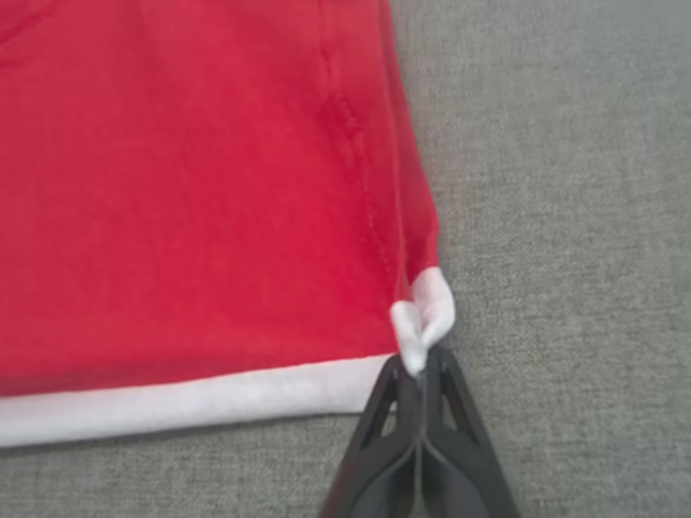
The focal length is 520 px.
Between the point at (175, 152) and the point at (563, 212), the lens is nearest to the point at (563, 212).
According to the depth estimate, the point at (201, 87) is 15 centimetres from the camera.
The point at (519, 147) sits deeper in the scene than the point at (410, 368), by 3 centimetres.
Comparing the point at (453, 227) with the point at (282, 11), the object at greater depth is the point at (282, 11).
